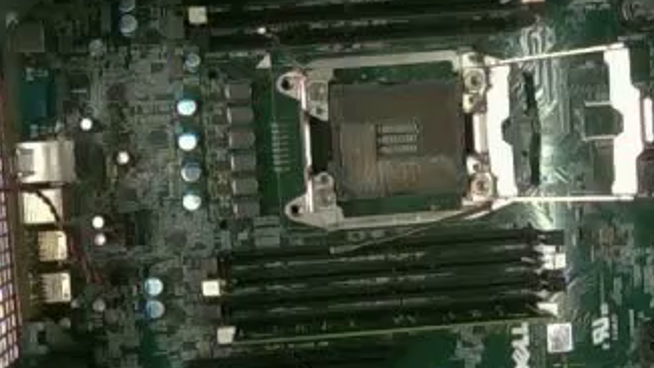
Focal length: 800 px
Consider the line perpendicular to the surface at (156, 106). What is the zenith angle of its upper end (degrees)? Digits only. 1
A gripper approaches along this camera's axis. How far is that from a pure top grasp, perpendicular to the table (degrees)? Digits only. 6
